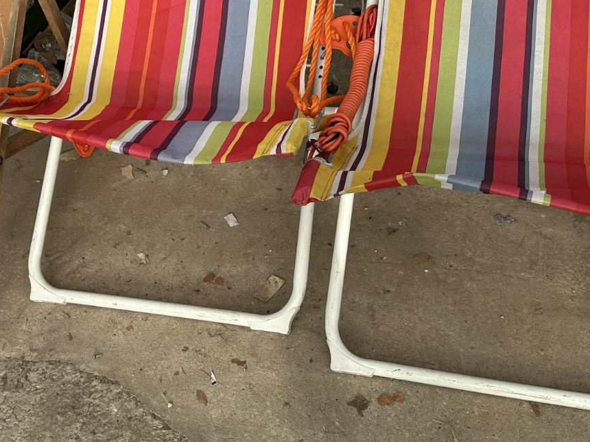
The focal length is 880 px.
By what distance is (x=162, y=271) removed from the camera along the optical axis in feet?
7.72

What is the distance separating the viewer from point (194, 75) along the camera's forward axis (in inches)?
88.4

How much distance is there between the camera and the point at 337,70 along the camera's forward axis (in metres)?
3.00

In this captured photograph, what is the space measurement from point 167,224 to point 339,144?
71 centimetres

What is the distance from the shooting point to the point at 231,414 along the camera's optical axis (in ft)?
6.65

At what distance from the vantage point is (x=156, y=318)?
2.25 m

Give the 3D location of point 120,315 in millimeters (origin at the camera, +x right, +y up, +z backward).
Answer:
(-449, -240, -2255)

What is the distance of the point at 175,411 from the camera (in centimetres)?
204

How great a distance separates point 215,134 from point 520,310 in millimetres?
862

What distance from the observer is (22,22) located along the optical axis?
2255 millimetres

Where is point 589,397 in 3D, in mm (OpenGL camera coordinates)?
(615, -365, -1967)

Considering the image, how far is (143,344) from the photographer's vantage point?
7.16 feet

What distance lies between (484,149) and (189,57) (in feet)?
2.57

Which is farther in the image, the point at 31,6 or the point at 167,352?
the point at 31,6

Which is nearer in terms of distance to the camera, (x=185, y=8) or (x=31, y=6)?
(x=185, y=8)

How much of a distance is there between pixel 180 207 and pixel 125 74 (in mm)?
457

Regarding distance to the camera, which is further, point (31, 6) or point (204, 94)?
point (31, 6)

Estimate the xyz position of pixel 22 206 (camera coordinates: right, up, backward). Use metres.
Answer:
(-0.81, 0.04, -2.56)

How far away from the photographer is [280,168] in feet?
8.66

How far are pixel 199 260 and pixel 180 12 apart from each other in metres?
0.67

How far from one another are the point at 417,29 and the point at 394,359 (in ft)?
2.62
